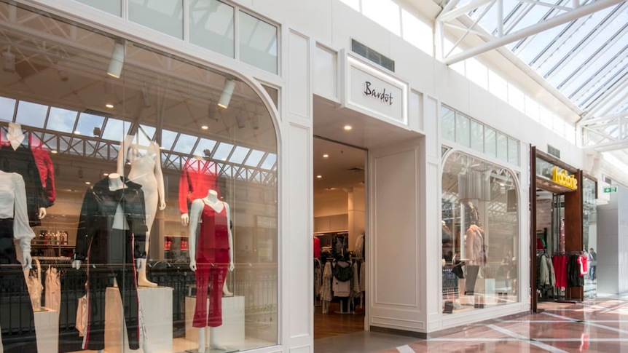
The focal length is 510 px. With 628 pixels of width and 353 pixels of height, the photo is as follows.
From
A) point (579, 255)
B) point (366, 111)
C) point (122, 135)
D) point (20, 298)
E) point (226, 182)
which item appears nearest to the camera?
point (20, 298)

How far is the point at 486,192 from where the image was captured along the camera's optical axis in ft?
31.4

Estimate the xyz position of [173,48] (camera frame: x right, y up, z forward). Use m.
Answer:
(-1.23, 1.12, 4.45)

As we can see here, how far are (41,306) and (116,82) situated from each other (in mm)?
1804

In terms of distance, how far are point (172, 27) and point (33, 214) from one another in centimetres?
196

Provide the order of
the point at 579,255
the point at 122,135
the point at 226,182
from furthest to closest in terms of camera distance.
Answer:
the point at 579,255
the point at 226,182
the point at 122,135

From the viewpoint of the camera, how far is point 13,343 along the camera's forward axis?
3.47 m

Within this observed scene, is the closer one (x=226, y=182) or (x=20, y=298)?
(x=20, y=298)

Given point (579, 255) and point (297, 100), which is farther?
point (579, 255)

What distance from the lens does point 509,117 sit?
10.6 meters

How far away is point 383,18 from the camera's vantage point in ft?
23.7

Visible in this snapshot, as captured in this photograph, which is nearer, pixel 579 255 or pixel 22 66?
pixel 22 66

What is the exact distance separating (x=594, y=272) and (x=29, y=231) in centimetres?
1658

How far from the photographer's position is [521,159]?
10.9 meters

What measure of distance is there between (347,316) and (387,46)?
540 centimetres

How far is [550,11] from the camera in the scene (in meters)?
9.87

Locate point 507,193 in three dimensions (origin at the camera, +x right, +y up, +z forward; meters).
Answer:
(3.92, -0.34, 10.30)

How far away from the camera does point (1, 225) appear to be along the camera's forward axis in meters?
3.46

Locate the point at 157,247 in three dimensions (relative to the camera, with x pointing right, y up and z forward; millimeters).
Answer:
(-1334, -600, 4316)

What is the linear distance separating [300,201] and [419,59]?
3.62 meters

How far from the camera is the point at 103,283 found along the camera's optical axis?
12.9ft

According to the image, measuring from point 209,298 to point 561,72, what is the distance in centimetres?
1119

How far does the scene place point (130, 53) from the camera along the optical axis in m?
4.22
